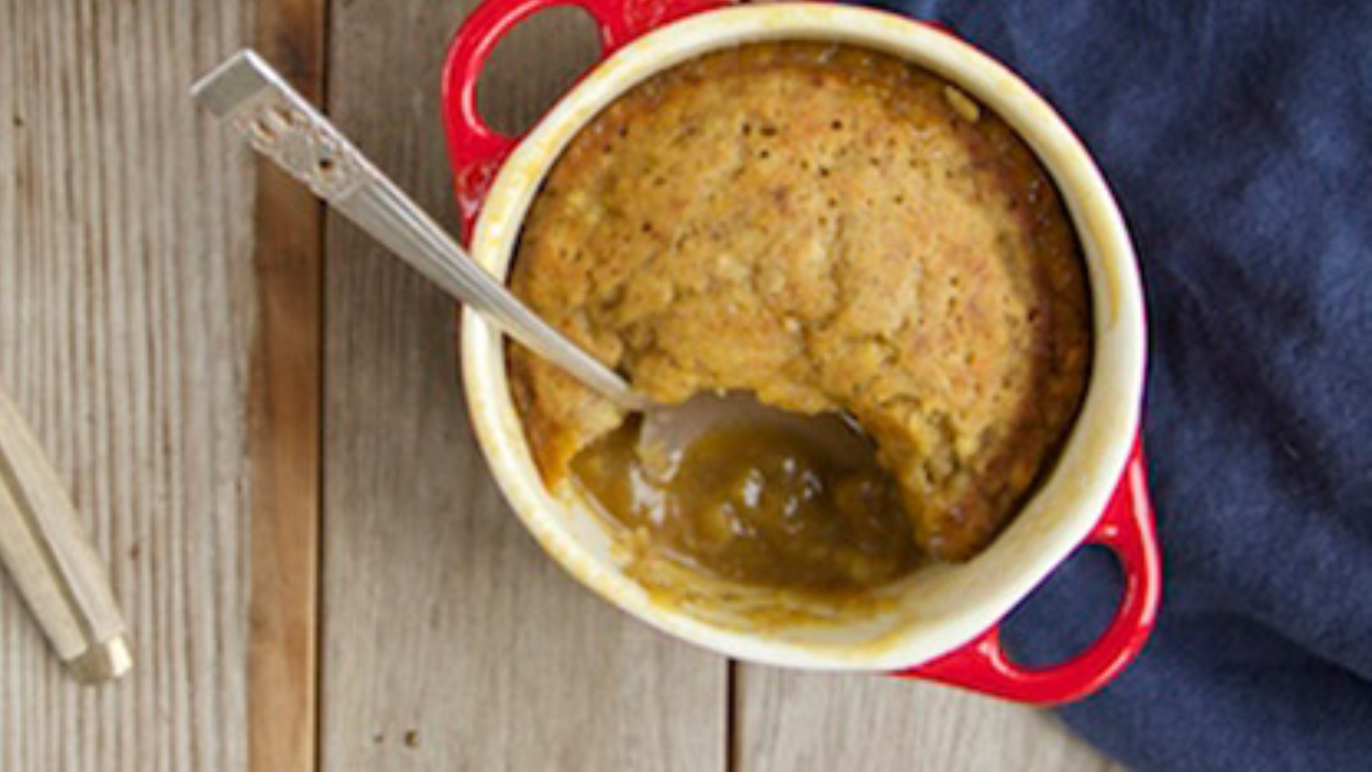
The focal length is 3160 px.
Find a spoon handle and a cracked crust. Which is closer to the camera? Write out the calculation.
Spoon handle: pixel (4, 466), depth ≈ 51.5 cm
Cracked crust: pixel (816, 268), depth ≈ 46.7 cm
Comparison: 46.7 < 51.5
Closer to the camera: cracked crust
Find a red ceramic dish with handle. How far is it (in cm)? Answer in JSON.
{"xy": [931, 592], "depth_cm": 47.8}
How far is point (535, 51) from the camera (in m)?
0.510
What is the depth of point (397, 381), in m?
0.518
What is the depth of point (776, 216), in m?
0.468
